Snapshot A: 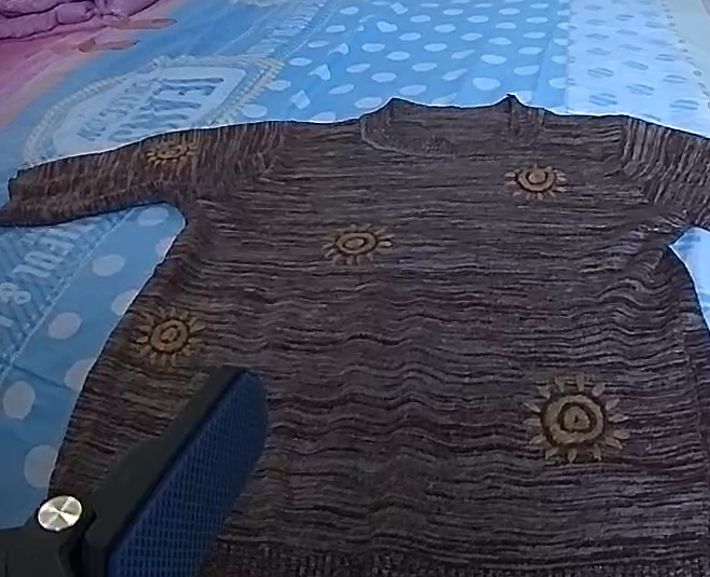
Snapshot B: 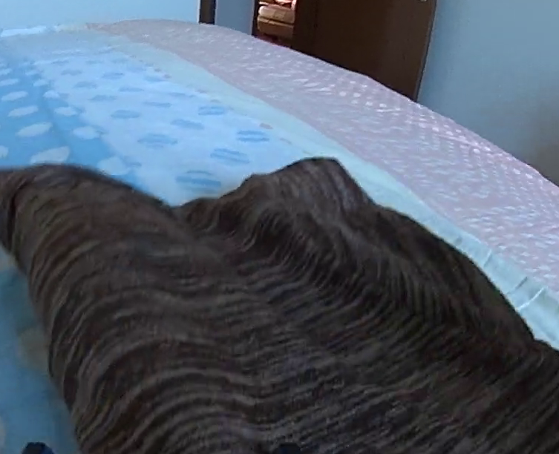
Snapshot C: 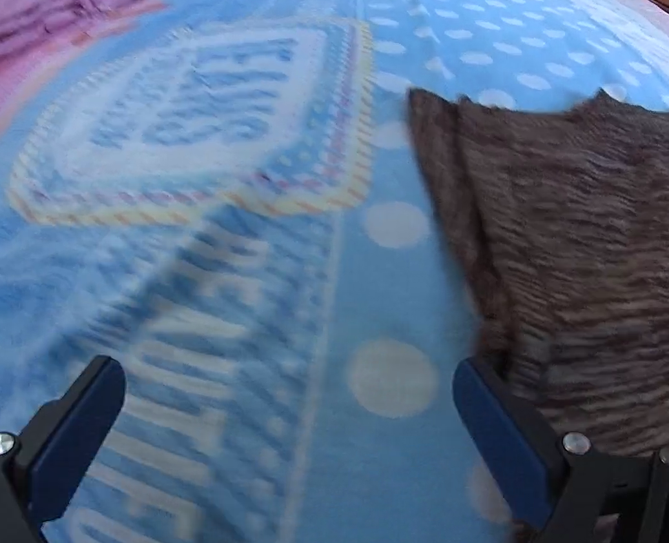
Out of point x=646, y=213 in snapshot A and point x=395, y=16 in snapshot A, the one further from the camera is point x=395, y=16 in snapshot A.
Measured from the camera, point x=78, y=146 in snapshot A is sixty-nine centimetres away.
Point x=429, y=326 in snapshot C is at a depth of fourteen centimetres.
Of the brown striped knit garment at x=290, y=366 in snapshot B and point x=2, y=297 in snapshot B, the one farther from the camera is point x=2, y=297 in snapshot B.
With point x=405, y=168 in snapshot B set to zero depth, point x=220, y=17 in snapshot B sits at three hundred centimetres.
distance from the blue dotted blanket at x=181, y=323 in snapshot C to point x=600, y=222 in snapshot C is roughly nineteen centimetres
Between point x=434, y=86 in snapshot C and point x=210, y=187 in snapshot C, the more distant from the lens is point x=434, y=86 in snapshot C.
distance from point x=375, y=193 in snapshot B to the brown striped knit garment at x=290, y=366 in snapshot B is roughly twenty-two centimetres
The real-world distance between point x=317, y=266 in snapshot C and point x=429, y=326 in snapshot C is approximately five centimetres.
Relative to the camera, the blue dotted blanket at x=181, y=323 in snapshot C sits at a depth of fourteen centimetres.
